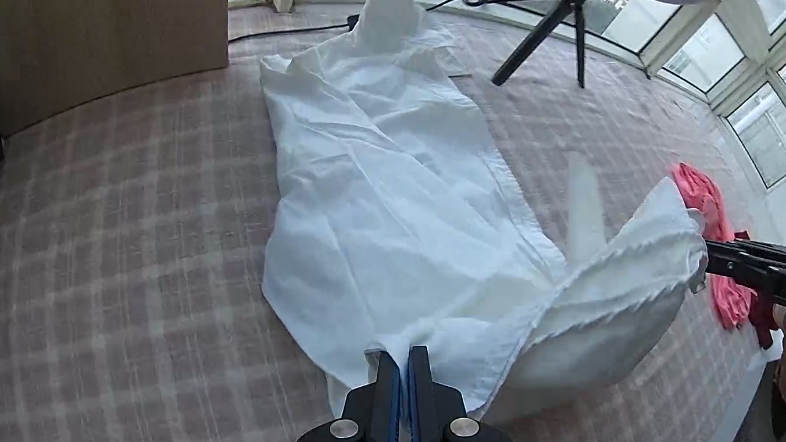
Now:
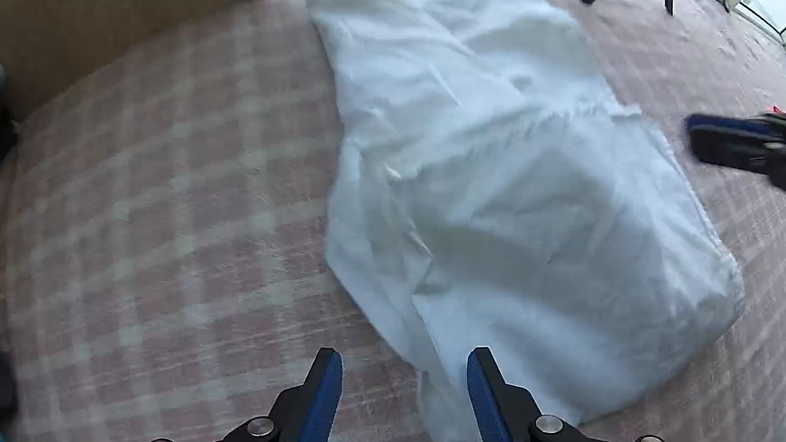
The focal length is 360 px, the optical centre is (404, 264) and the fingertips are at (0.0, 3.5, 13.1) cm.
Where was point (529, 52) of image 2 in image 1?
[432, 133]
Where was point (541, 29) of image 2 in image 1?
[445, 113]
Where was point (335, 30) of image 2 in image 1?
[280, 108]
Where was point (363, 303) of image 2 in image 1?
[289, 326]
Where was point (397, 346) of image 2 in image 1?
[316, 360]
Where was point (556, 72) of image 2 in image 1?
[453, 150]
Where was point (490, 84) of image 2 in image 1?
[396, 160]
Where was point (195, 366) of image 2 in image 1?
[151, 370]
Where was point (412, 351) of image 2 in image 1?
[328, 364]
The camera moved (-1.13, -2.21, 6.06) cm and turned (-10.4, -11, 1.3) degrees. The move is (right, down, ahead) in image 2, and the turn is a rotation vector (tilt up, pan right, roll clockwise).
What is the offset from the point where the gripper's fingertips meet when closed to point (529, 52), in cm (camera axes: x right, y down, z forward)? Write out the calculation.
In image 1: (432, 133)
Lens distortion: too large to triangulate
Estimated depth ≈ 22.6 cm
Right of the camera ≈ 9.5 cm
Down from the camera ≈ -16.0 cm
From the fingertips = (right, down, depth) − fingertips = (9.5, -16.0, 22.6) − (0.0, 3.5, 13.1) = (9.5, -19.5, 9.5) cm
Between the fingers? no
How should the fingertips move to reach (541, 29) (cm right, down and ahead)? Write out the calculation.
In image 1: (445, 113)
Lens distortion: too large to triangulate
Estimated depth ≈ 22.5 cm
Right of the camera ≈ 10.9 cm
Down from the camera ≈ -18.5 cm
From the fingertips = (right, down, depth) − fingertips = (10.9, -18.5, 22.5) − (0.0, 3.5, 13.1) = (10.9, -22.0, 9.4) cm
Between the fingers? no
